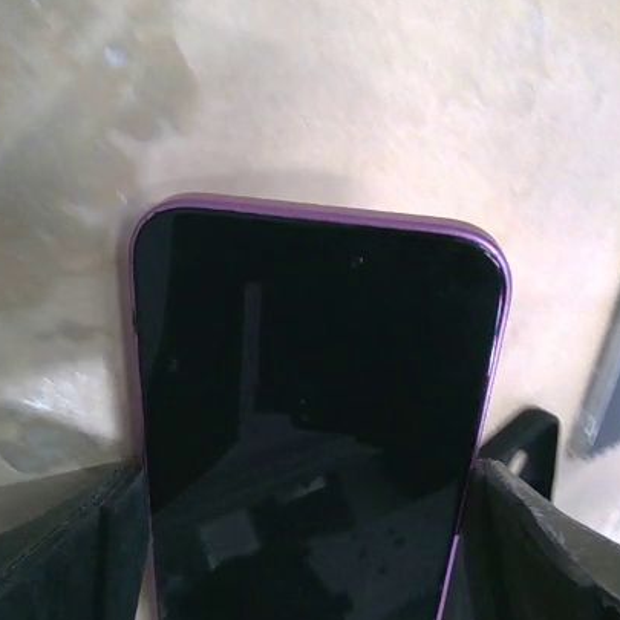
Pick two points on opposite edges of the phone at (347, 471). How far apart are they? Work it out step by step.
Real span: about 7.0 cm
Edges: (144, 449), (463, 484)
Span in the image = sqrt((463 - 144)^2 + (484 - 449)^2) = 321 px
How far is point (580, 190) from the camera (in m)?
0.252
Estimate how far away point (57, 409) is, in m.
0.131
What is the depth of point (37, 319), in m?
0.121
